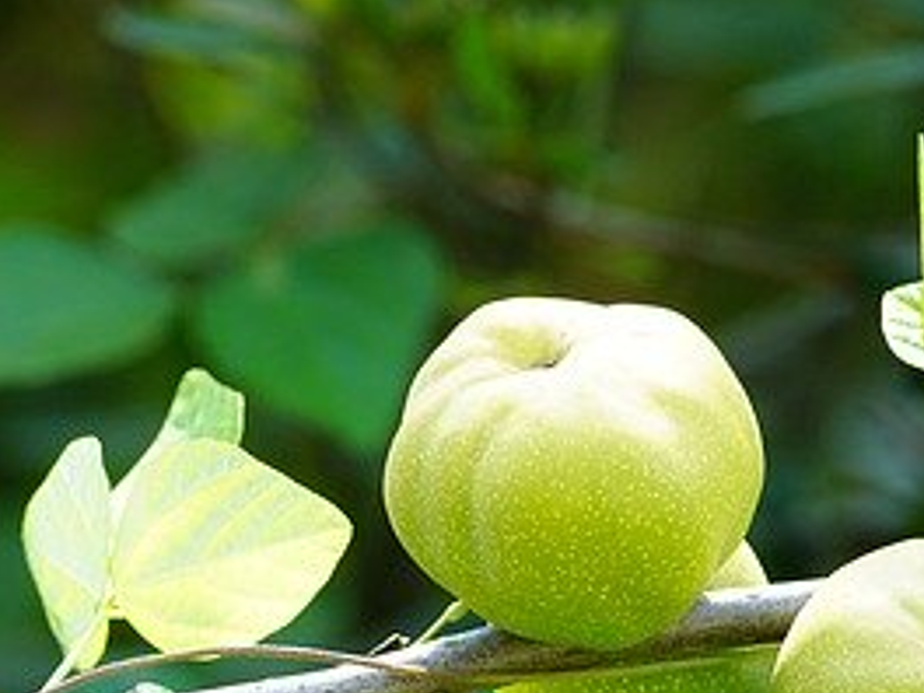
<question>Depth of the green fruit at x=575, y=467 from the viewer (cm)? Digits only.</question>
<answer>49.0</answer>
<question>Ignore everything else; how wide is the green fruit at x=575, y=467 (cm)? Digits only.</question>
<answer>4.5</answer>
